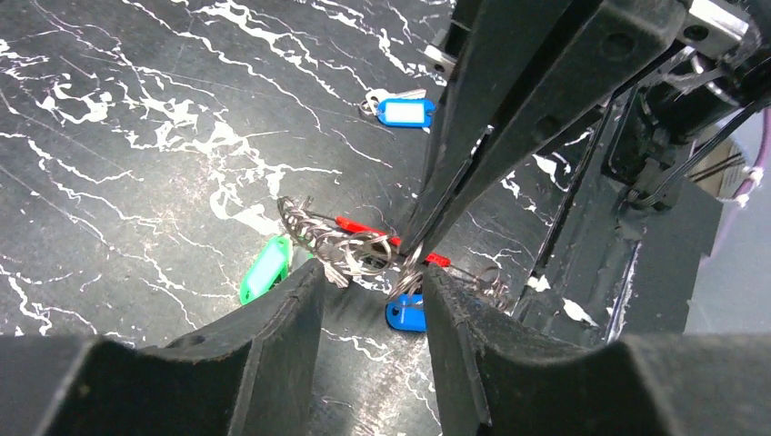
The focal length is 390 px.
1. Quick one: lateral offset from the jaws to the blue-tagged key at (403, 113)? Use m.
Right by 0.022 m.
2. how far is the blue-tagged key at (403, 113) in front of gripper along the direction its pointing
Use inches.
Approximately 7.2 in.
